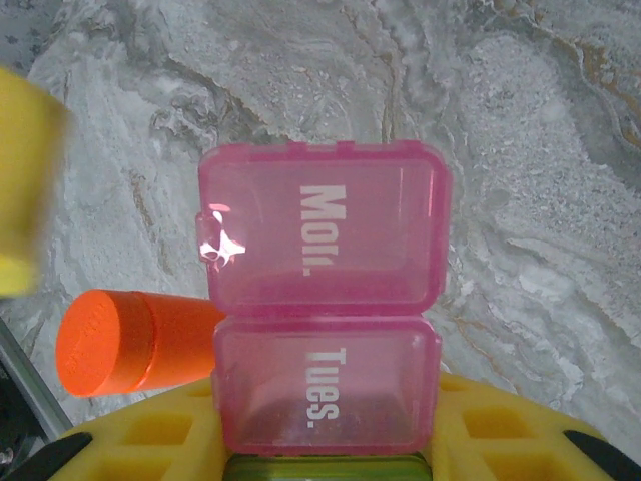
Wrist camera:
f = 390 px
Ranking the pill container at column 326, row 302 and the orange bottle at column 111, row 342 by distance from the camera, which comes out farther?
The orange bottle
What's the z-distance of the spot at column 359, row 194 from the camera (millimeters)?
60 mm
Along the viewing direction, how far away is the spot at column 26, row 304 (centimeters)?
41.7 cm
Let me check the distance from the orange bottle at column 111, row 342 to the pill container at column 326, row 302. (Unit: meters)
0.153 m
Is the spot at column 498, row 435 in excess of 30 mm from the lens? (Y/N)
Y
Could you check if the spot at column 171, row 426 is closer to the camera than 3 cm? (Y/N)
N
